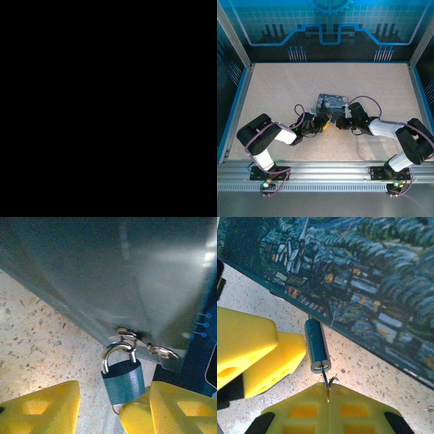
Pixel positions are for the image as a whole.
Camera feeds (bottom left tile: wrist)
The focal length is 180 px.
Input: How far ahead along the tool axis is the padlock at pixel (123, 379) from the TCP?
Output: 0.9 cm
Input: how far is the padlock at pixel (123, 379) off the gripper centerline, left or right?
Output: right 0.5 cm
